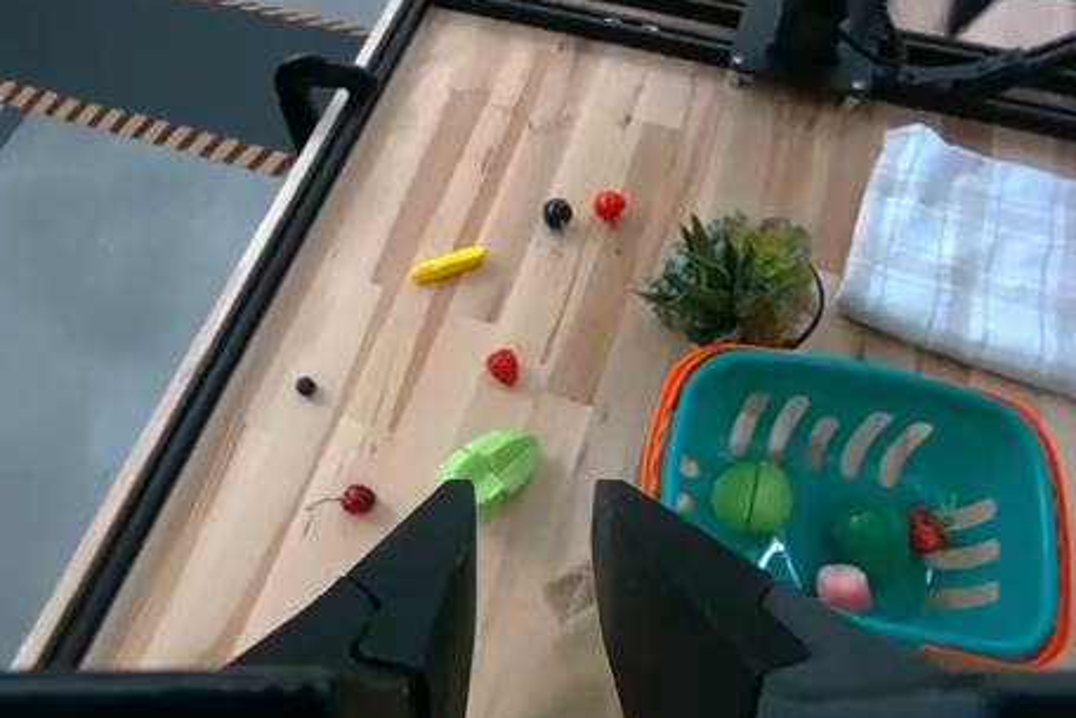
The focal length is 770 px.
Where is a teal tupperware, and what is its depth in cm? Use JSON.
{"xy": [819, 400], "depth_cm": 50.5}
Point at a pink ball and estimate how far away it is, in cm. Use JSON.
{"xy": [841, 579], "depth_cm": 48.6}
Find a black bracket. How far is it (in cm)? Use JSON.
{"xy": [307, 74], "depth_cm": 68.6}
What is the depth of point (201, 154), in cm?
180.9
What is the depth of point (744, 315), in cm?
50.3
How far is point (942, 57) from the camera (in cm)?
69.1
